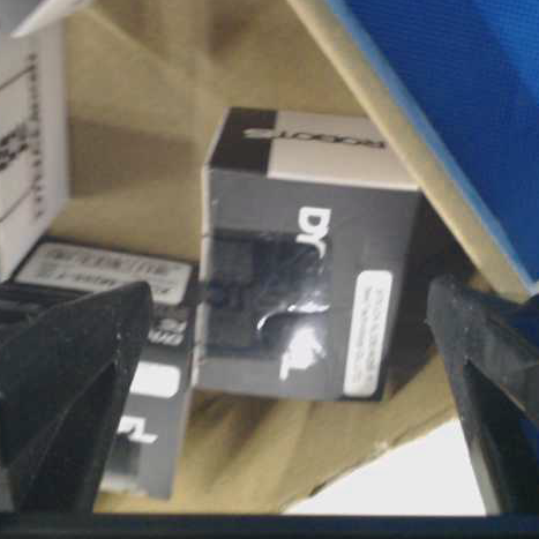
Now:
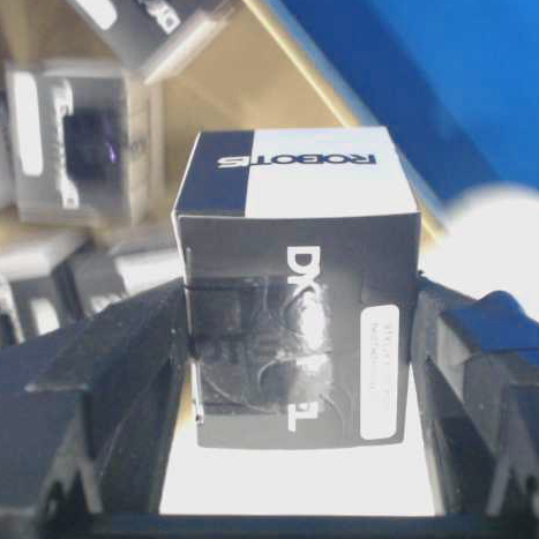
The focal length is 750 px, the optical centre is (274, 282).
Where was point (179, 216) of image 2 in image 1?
moved
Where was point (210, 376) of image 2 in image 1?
moved
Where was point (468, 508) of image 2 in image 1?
on the gripper
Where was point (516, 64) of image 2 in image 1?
out of view
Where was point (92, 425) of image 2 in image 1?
on the gripper
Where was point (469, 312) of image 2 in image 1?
on the gripper
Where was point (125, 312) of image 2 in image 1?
on the gripper
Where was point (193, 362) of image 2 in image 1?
moved
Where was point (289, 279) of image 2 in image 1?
moved
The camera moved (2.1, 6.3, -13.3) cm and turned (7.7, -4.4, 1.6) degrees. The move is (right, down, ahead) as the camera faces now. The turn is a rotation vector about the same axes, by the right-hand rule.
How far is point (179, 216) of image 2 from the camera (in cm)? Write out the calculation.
Same point in image 1: it moved, so can't triangulate
Depth by eye ≈ 13.9 cm
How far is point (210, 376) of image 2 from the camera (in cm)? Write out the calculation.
Same point in image 1: it moved, so can't triangulate
Depth by eye ≈ 15.7 cm
